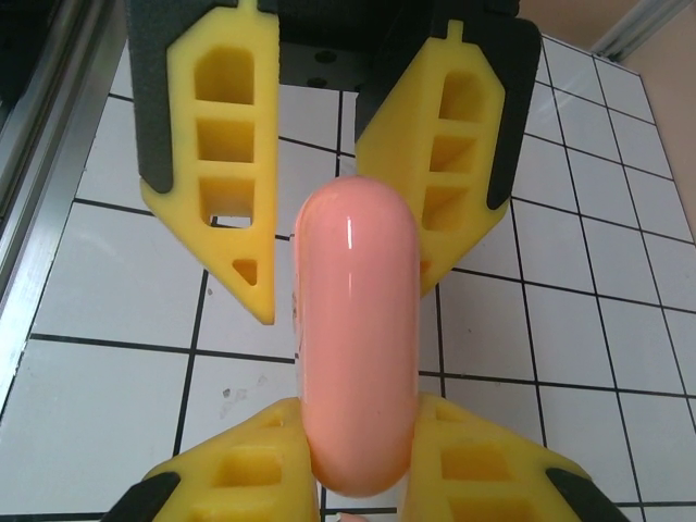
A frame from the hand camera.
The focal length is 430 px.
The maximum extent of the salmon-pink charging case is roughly 5.5 cm.
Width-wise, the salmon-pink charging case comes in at 2.1 cm.
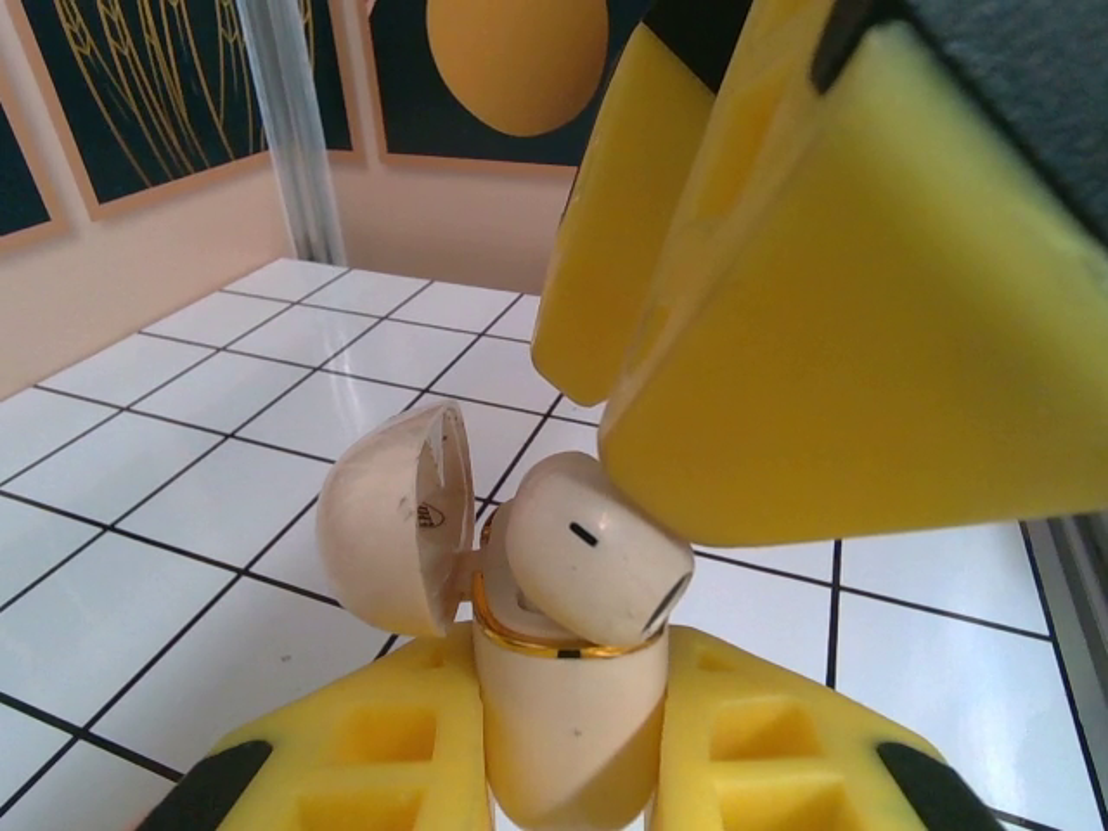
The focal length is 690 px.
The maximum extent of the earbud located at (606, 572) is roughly 1.9 cm.
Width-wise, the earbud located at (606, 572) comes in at 1.3 cm.
